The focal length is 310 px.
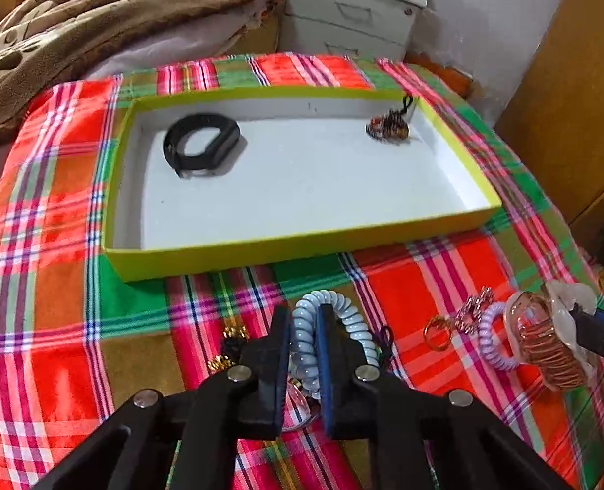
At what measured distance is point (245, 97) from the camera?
0.239m

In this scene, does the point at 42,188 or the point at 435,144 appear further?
the point at 435,144

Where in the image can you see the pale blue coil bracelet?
[356,327]

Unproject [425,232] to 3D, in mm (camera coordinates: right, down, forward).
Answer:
(88, -9, 204)

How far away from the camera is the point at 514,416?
14.9cm

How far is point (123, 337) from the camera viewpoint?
0.464 feet

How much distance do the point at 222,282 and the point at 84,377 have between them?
10.1cm

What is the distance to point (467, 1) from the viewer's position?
0.815m

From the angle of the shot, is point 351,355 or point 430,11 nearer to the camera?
point 351,355

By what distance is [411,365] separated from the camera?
16.4 cm

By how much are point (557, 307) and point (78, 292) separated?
0.852ft

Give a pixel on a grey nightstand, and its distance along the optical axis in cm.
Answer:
(351, 19), 69.6 cm

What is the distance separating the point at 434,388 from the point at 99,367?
19.2 centimetres

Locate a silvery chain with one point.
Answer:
(474, 308)

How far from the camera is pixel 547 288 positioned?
110 mm

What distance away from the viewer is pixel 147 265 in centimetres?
15.1

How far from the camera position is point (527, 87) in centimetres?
94.1

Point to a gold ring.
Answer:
(437, 333)

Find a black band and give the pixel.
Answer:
(202,145)

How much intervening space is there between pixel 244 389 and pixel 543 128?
1.396m

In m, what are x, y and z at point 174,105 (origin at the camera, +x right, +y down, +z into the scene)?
(-0.109, -0.118, 0.223)

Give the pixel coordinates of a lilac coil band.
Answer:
[494, 340]

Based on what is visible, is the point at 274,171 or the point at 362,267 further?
the point at 274,171
